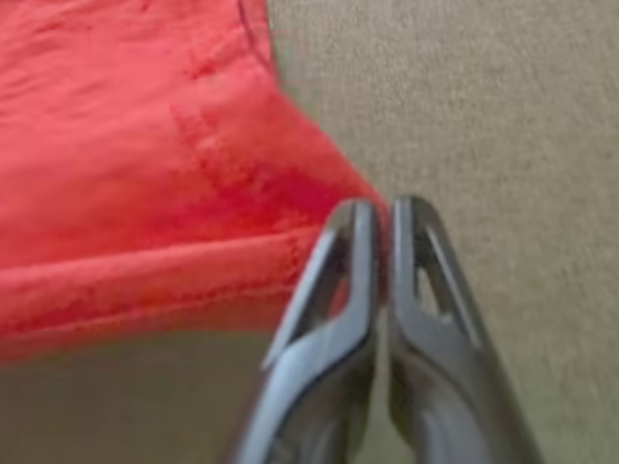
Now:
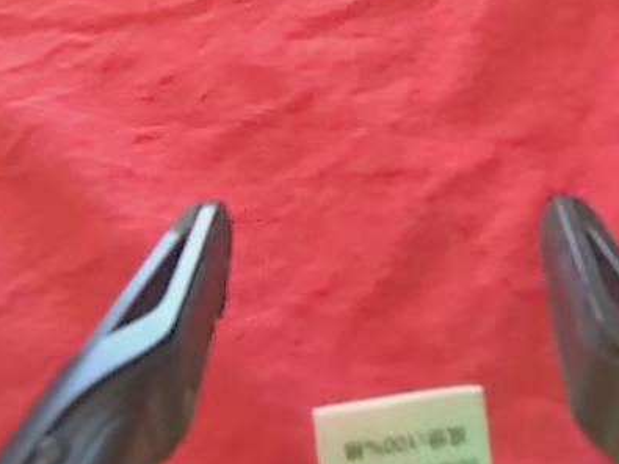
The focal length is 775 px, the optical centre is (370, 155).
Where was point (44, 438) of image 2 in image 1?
on the gripper
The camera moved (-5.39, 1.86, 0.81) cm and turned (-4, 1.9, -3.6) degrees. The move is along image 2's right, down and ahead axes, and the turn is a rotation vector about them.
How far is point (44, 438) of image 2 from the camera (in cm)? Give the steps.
In image 1: it moves with the camera, so can't triangulate
Depth by eye ≈ 7.0 cm
